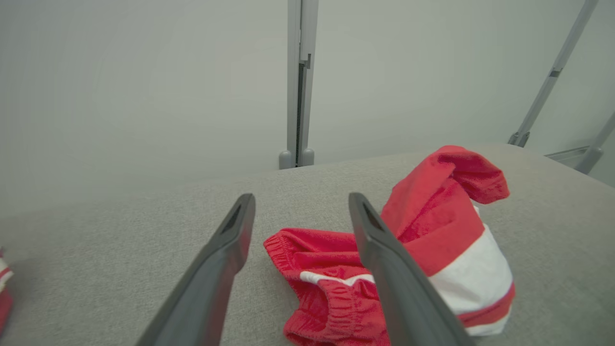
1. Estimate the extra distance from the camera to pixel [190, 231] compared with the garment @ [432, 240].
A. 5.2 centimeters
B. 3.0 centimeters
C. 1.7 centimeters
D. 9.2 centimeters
D
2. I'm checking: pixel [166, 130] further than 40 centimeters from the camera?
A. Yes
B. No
A
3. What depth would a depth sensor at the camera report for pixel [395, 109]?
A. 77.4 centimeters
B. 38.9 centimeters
A
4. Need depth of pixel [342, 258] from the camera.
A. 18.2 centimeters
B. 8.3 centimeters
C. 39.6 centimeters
A
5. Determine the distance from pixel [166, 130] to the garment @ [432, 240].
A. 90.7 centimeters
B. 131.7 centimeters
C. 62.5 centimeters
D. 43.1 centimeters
C
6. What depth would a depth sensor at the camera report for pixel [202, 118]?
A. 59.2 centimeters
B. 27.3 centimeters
A
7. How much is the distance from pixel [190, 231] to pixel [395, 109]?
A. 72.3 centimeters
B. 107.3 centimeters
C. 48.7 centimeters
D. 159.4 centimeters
A
